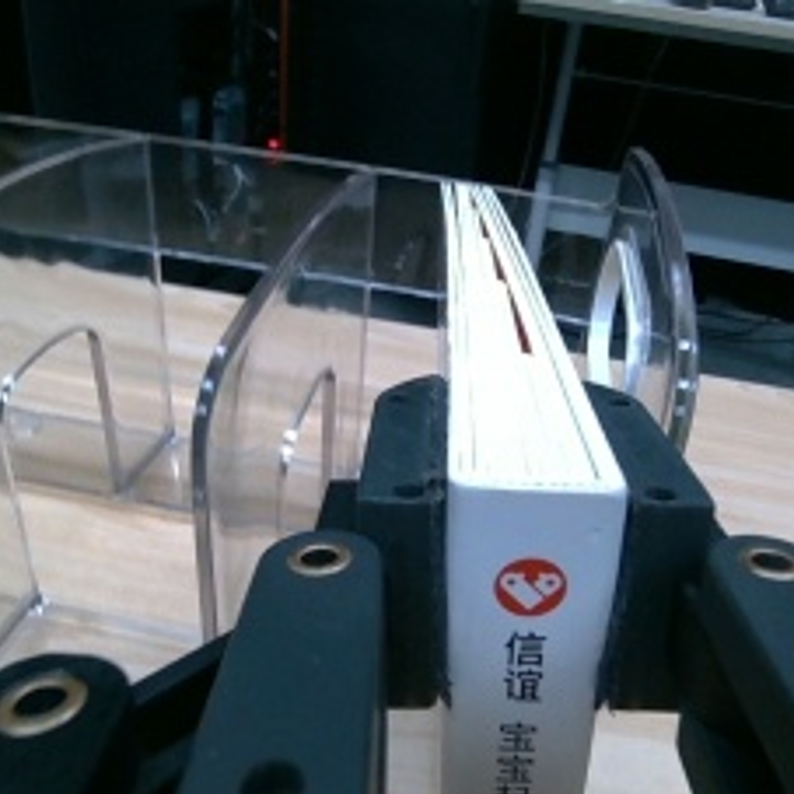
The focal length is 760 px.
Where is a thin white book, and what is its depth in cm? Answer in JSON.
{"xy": [522, 473], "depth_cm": 7.4}
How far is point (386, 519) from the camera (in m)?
0.077
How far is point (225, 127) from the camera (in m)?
1.560
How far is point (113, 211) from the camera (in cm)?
24.1
